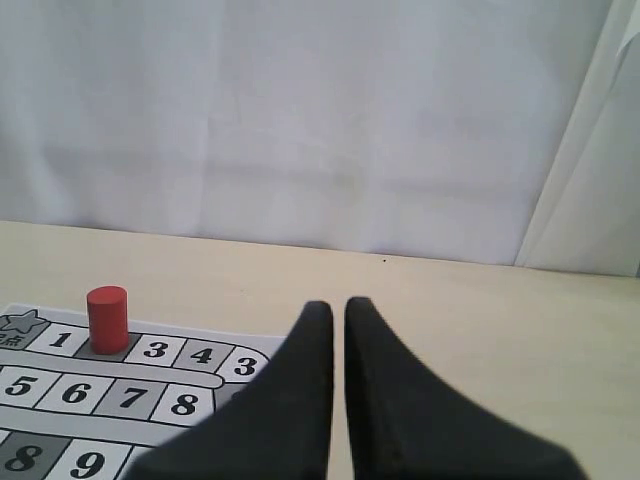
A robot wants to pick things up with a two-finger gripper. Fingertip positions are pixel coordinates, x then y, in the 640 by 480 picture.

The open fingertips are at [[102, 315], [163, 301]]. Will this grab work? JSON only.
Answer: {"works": false, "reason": "finger_hits_object"}

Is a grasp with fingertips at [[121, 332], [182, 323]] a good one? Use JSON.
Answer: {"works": false, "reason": "finger_hits_object"}

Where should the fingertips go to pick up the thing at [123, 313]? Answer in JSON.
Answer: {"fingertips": [[75, 327], [139, 318]]}

